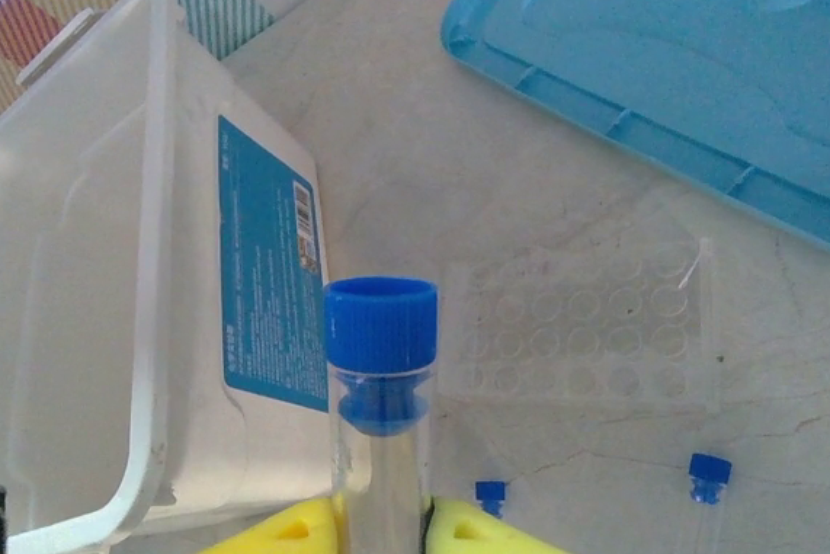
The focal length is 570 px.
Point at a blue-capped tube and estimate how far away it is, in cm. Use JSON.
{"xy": [380, 316], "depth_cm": 7.3}
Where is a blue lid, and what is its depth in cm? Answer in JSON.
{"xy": [705, 467], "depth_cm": 25.1}
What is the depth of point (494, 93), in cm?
38.8
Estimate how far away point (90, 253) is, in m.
0.48
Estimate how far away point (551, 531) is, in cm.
29.1
